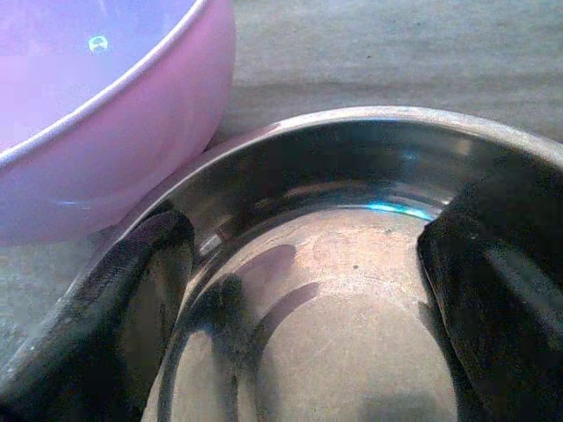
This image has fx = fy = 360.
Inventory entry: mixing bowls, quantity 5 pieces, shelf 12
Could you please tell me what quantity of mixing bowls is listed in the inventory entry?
The entry lists 5 pieces.
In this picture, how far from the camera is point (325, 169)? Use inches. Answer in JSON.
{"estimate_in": 4.2}
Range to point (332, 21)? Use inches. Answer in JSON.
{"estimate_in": 6.9}
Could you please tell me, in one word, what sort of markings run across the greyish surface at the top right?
Streaks
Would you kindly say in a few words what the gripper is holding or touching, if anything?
No clear grip; fingers at a metal bowl
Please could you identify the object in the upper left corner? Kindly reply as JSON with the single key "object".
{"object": "pink-purple bowl"}
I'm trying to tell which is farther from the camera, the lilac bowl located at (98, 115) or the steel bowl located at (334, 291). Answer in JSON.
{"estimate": "steel bowl"}
